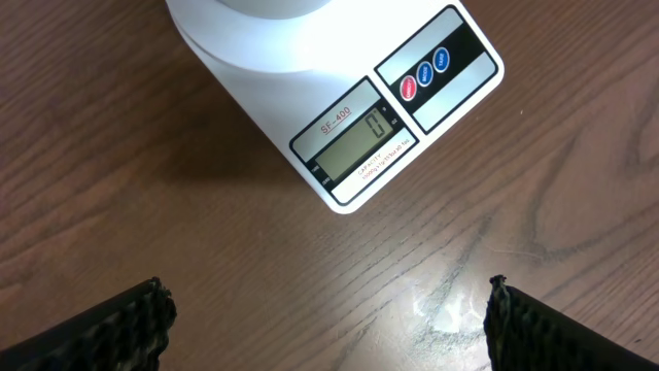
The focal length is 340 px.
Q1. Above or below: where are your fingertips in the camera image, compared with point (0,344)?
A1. Above

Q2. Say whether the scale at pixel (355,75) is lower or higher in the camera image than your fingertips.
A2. Higher

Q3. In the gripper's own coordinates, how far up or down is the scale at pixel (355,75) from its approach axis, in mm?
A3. 41 millimeters up

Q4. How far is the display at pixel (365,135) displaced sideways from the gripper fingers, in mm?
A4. 22 millimeters to the right

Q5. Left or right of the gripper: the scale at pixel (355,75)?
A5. Right

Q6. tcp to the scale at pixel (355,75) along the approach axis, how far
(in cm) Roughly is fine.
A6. Approximately 15 centimeters

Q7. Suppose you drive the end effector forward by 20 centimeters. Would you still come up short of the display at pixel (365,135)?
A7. No

